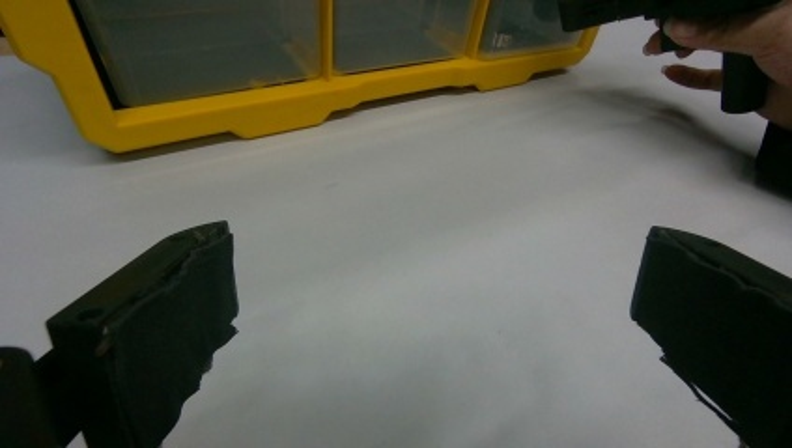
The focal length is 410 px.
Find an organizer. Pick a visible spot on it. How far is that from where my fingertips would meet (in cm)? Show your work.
Where the fingertips would meet: at (430, 251), depth ≈ 11.4 cm
Organizer: at (174, 70), depth ≈ 21.4 cm
Ahead = object depth - fingertip depth = 21.4 - 11.4 = 10.0 cm
Right of the fingertips ≈ -12.7 cm
Down from the fingertips ≈ -9.0 cm
Straight-line distance = sqrt(ahead^2 + right^2 + down^2) = sqrt(10.0^2 + (-12.7)^2 + (-9.0)^2) = 18.5 cm
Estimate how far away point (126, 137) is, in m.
0.210
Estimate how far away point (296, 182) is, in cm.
22.5
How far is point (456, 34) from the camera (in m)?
0.296
